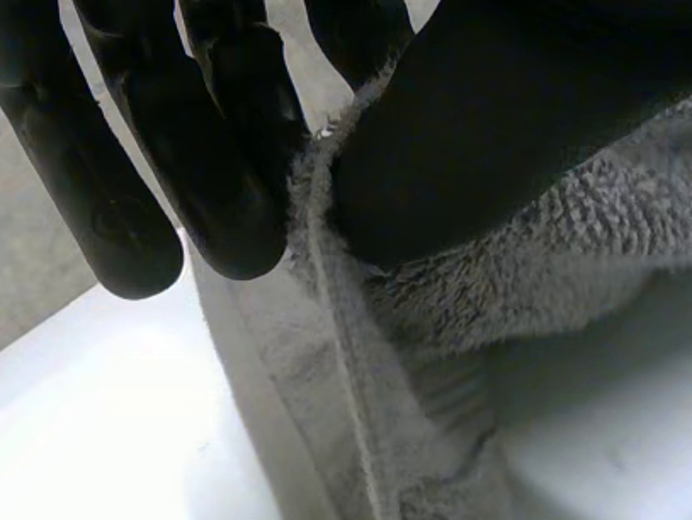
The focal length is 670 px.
From the lens, the point at column 9, row 199 is about 566 millimeters away.
The range from the camera to the point at column 96, row 288 is 590 millimeters.
The camera is separated from the point at column 5, row 243 by 572 millimeters.
